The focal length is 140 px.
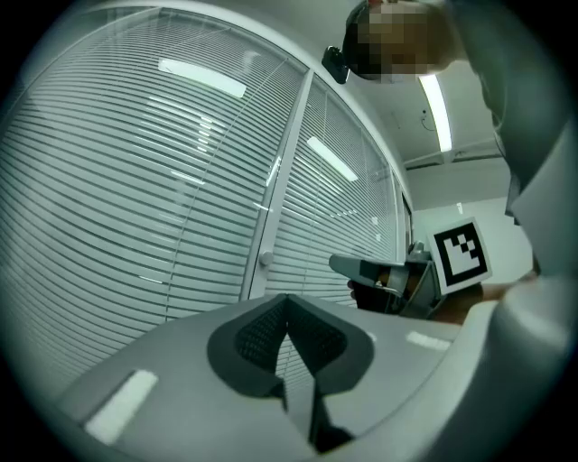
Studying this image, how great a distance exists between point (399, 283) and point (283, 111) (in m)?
0.604

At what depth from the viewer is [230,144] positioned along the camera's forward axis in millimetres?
303

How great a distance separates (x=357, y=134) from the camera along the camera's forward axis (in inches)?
31.76

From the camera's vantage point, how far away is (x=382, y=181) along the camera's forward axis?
0.966 meters

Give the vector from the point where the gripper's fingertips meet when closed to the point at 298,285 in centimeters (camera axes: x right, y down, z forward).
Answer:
(1.8, 11.1, 27.6)

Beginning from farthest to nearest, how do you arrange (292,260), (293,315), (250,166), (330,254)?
(330,254) > (292,260) > (250,166) > (293,315)

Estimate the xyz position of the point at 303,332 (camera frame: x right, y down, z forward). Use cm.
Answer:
(1.0, 7.1, 8.1)

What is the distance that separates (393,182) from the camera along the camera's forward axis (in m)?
1.127

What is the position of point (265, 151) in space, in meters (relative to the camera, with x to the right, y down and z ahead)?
(-0.071, -0.230, 0.360)

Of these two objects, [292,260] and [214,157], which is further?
[292,260]

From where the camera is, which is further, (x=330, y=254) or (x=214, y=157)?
(x=330, y=254)

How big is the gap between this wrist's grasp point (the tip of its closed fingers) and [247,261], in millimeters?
222

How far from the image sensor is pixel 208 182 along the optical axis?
0.884ft

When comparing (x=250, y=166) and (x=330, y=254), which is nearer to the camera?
(x=250, y=166)

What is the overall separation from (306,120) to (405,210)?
2209 millimetres

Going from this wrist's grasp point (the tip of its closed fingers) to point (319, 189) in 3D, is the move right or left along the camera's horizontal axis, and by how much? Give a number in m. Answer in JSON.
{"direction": "right", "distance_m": 0.101}

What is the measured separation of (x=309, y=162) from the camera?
464 mm

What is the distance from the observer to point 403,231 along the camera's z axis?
1.233 metres

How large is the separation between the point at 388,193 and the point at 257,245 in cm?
126.2

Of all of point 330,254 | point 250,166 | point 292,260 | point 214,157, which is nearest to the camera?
point 214,157

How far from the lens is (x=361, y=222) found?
0.648 metres

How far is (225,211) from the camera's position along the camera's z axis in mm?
290

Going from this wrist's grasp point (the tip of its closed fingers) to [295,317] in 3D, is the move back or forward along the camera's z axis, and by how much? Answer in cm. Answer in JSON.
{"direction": "back", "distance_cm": 1.9}

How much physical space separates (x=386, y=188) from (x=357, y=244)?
78.9 cm

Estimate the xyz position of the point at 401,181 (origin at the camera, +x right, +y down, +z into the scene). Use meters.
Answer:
(1.547, -0.671, 1.517)

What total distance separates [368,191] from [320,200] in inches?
18.69

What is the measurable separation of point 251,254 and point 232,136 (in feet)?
1.022
